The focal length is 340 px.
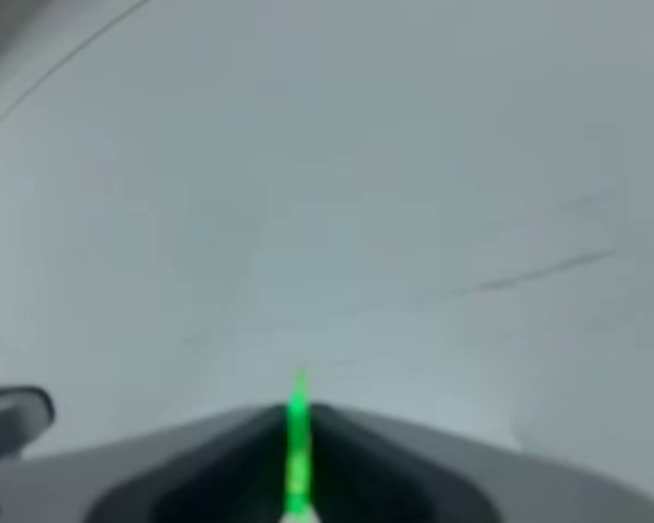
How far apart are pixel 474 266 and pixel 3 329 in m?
1.663

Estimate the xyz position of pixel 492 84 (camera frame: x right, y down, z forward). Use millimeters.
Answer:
(332, -343, 594)

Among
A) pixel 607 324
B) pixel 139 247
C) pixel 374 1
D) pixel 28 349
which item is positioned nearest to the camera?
pixel 607 324

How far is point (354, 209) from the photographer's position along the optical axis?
67.8 cm

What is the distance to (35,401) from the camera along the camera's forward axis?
0.124 m

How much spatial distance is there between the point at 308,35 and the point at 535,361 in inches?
32.78

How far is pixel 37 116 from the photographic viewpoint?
0.937 meters

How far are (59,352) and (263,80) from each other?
3.521ft

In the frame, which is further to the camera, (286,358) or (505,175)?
(286,358)

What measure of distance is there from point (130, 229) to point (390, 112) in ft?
2.355

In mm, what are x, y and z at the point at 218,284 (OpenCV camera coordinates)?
(-251, 54, 765)

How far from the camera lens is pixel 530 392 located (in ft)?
1.982

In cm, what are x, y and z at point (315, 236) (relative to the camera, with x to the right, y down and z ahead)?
(-2.3, -5.1, 70.1)

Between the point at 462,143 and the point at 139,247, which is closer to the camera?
the point at 462,143

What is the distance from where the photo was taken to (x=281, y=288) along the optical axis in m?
0.726

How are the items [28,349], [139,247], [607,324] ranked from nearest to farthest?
[607,324]
[139,247]
[28,349]

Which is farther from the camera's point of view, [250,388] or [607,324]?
[250,388]

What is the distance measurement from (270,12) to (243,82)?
194 mm

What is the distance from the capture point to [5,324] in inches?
40.76

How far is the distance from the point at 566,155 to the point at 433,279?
1.162ft

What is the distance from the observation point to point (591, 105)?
1.782ft

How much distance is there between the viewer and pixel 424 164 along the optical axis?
0.639 m

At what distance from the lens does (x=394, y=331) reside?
67.0 centimetres
